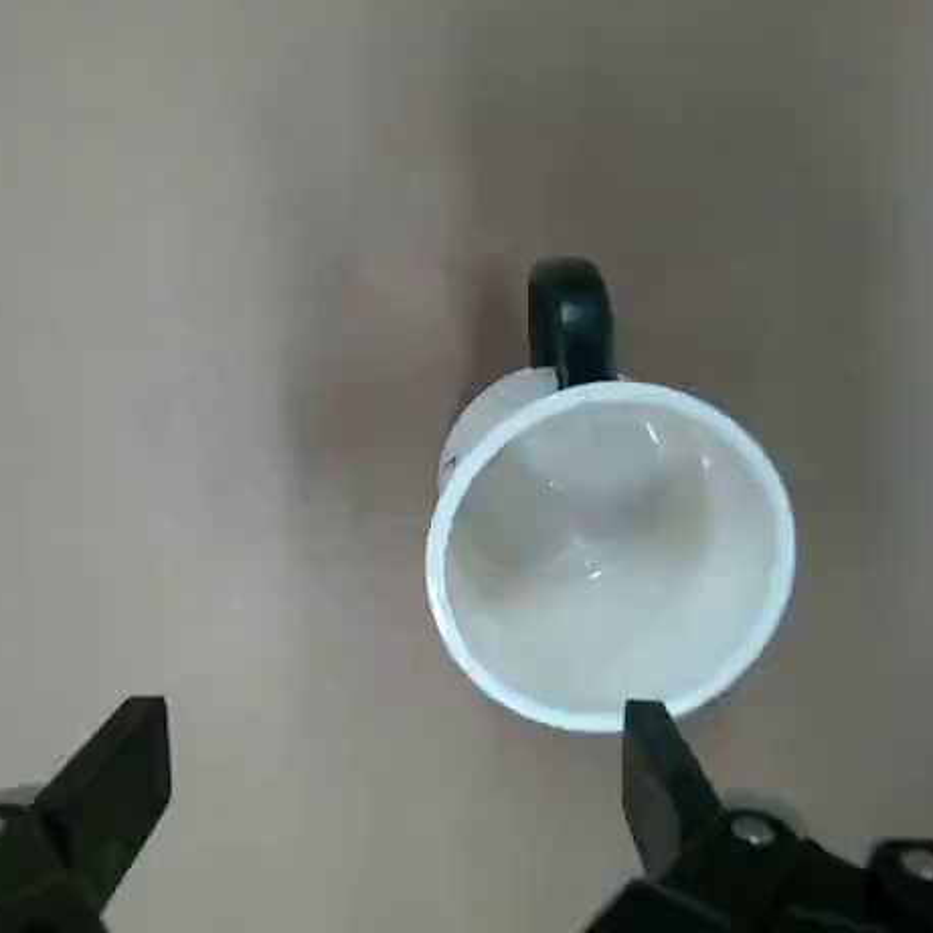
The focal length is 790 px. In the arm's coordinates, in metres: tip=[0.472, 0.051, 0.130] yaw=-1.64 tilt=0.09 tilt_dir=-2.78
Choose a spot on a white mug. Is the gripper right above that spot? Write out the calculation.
White mug: at (612, 539)
Spot straight below the gripper: (412, 524)
Gap right in the picture ≈ 0.071 m
Gap up in the picture ≈ -0.004 m
Picture right, in the arm's axes = (cos(yaw), sin(yaw)) = (cos(-1.64), sin(-1.64)) = (-0.069, -0.998)
Picture up, in the arm's axes = (-sin(yaw), cos(yaw)) = (0.998, -0.069)
Move = gap right × picture right + gap up × picture up = 0.071 × (-0.069, -0.998) + (-0.004) × (0.998, -0.069) = (-0.009, -0.071) m
Goal = tip + move = (0.472, 0.051) + (-0.009, -0.071) = (0.463, -0.020) m
Length of the move = √((-0.009)² + (-0.071)²) = 0.072 m
Lined up (within 0.02 m)? 0.072 ≥ 0.02, so no
